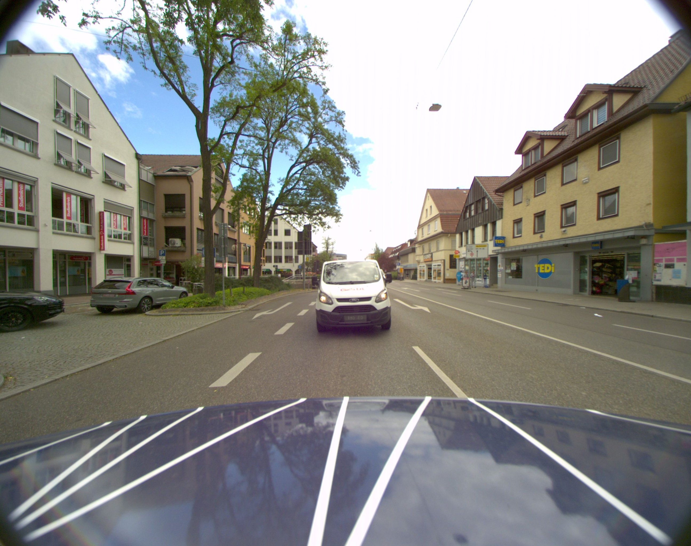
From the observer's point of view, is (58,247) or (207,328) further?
(58,247)

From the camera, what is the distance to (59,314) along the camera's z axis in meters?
8.35

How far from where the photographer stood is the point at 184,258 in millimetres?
24348

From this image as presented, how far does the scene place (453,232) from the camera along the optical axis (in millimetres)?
33396

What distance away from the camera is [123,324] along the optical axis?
9.15m

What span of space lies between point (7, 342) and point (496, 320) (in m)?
14.5

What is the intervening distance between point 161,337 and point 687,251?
1941cm

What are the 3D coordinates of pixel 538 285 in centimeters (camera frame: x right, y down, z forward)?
(1372, 70, 1737)

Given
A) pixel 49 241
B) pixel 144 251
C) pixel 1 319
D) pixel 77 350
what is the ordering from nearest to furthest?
pixel 77 350 < pixel 1 319 < pixel 49 241 < pixel 144 251

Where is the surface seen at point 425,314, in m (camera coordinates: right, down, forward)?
(2.95, 1.47, 9.11)

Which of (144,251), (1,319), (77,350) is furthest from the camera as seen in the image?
(144,251)

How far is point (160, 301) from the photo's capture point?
40.0ft

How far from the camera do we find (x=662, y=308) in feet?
32.5

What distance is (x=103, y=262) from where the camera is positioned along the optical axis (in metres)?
17.7

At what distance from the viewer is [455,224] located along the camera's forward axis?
34303 mm

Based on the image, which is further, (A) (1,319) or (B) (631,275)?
(B) (631,275)

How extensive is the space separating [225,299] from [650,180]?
21.0m

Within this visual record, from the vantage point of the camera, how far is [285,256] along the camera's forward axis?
59419 mm

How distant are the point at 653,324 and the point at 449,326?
6776mm

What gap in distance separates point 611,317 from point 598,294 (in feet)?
23.9

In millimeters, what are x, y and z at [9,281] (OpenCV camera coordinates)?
(-20425, 348, 14696)

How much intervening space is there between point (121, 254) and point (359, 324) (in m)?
22.9

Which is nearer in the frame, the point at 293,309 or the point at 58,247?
the point at 293,309
